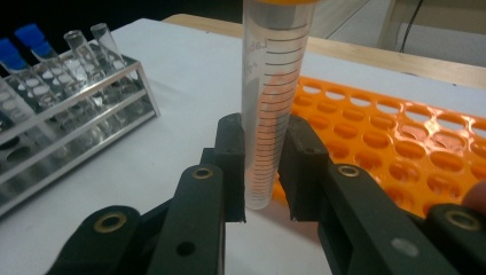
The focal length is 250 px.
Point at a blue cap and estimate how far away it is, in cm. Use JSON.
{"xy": [29, 33], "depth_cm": 19.3}
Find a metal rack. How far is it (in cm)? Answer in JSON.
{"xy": [39, 158], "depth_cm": 21.9}
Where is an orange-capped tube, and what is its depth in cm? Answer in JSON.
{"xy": [277, 20], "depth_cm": 4.8}
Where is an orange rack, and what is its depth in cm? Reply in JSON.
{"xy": [415, 142], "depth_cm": 18.0}
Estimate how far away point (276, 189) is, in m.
0.19
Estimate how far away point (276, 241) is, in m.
0.19
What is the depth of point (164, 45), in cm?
45.4
